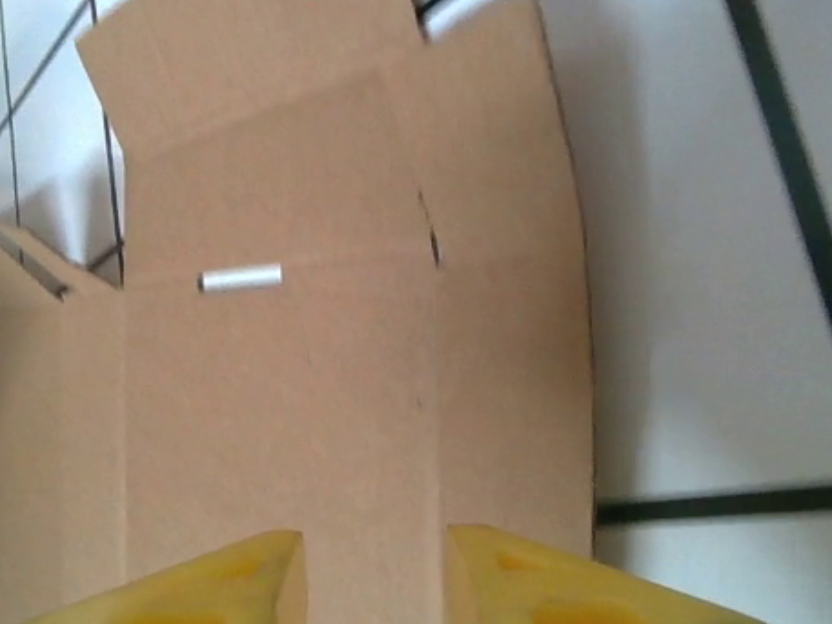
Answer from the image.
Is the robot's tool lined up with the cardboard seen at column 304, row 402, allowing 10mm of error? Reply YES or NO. NO.
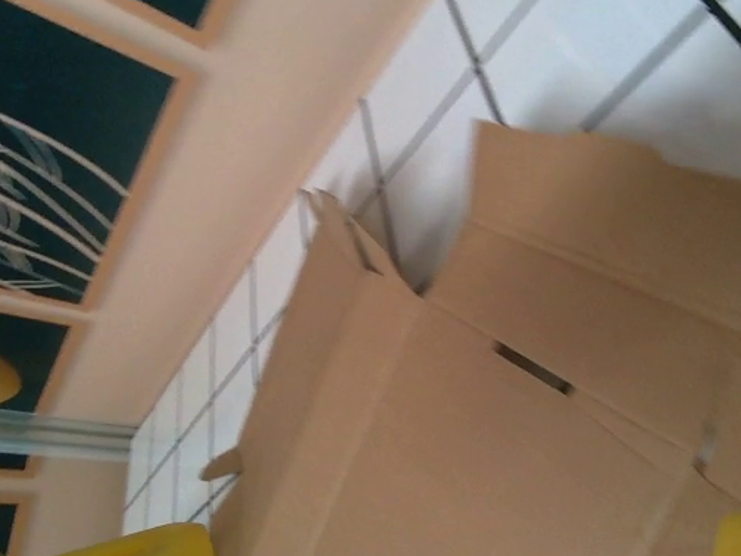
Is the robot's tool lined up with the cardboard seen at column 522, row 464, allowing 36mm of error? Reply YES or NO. NO.
